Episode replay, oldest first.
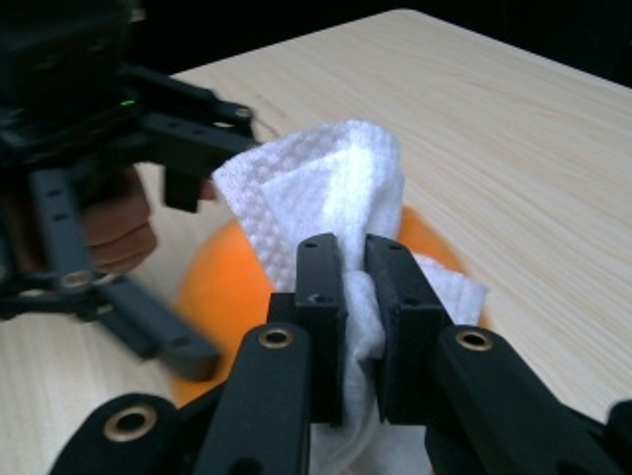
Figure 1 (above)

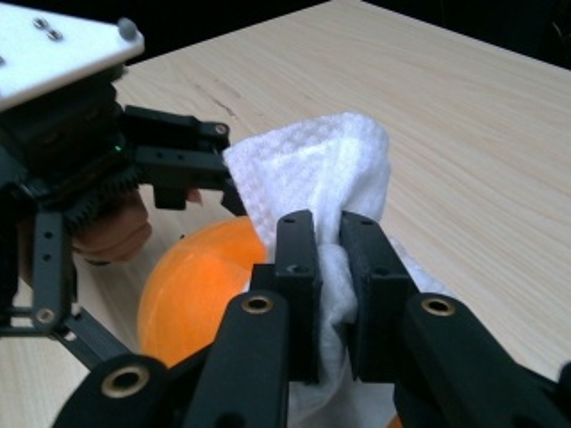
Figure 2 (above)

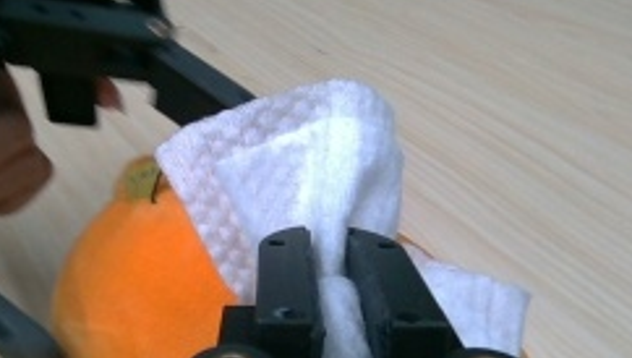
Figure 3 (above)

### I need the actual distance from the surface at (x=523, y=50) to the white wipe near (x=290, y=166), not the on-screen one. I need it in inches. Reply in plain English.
About 12.7 inches apart.

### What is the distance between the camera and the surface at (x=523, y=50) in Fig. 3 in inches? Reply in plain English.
I'd estimate 16.0 inches.

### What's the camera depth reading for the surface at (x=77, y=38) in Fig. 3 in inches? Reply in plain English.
The depth is 6.5 inches.

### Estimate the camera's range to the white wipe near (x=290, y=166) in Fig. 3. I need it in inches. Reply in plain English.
5.1 inches or so.

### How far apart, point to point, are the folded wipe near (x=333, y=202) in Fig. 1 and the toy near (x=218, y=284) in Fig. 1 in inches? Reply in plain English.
roughly 1.6 inches

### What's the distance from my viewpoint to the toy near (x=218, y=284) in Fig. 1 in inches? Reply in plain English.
Approximately 4.9 inches.

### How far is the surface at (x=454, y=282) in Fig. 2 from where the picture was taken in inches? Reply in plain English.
Depth: 9.8 inches.

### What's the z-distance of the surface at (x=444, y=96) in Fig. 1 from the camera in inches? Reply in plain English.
17.5 inches from the camera.

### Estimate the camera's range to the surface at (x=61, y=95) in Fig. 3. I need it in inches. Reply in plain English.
Roughly 7.2 inches.

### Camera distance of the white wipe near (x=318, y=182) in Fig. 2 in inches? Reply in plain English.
Its depth is about 4.8 inches.

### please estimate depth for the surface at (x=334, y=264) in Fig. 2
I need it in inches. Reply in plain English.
3.6 inches from the camera.

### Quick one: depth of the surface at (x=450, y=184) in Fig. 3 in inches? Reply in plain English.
12.1 inches.

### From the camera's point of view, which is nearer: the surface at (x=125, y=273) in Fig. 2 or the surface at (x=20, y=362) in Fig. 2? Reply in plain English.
The surface at (x=20, y=362) in Fig. 2 is closer.

